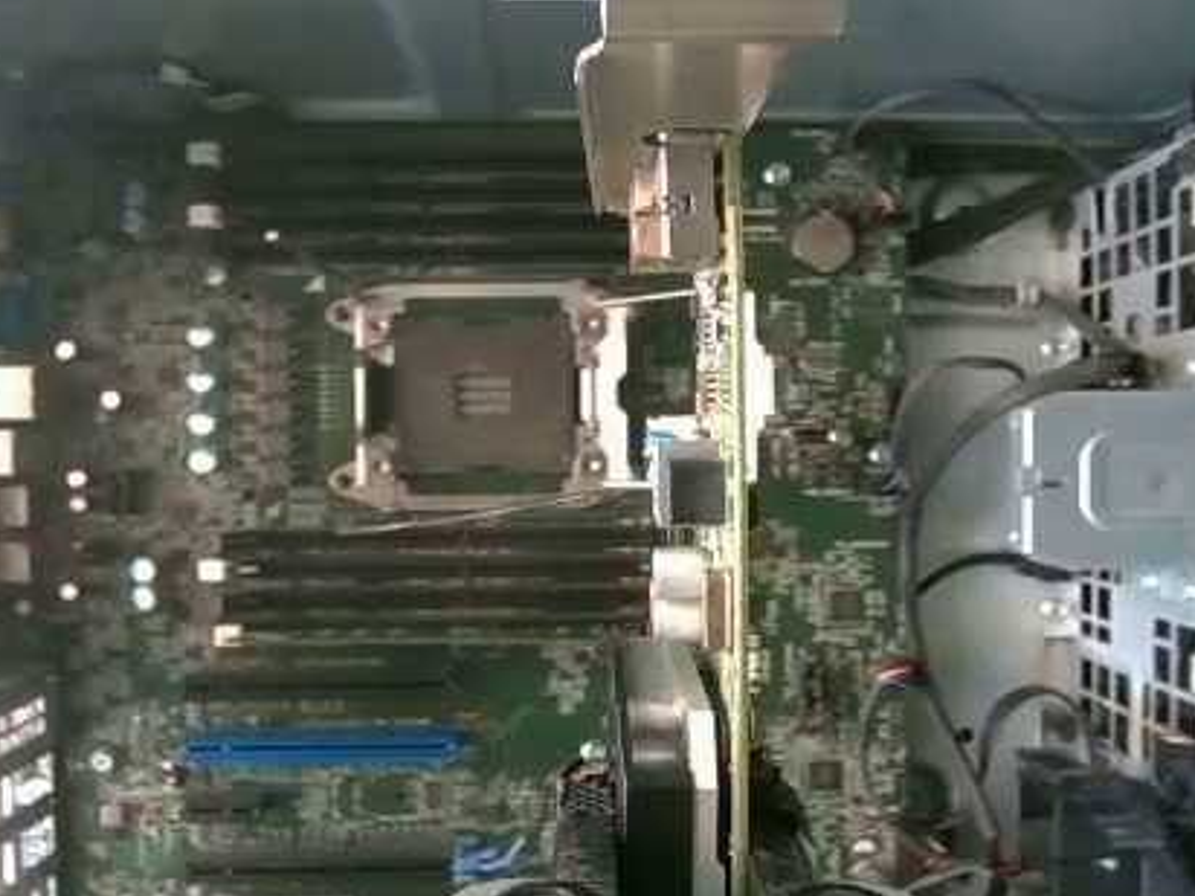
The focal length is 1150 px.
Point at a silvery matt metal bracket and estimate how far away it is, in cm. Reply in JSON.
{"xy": [1138, 476], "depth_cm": 31.0}
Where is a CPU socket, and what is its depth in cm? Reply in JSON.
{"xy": [488, 381], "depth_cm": 38.2}
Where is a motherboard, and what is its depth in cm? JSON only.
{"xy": [366, 390], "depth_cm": 37.7}
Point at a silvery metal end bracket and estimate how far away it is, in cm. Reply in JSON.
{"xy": [700, 10], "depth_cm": 12.4}
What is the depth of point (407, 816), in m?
0.39
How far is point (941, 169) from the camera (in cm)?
39.9
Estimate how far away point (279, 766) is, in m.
0.38
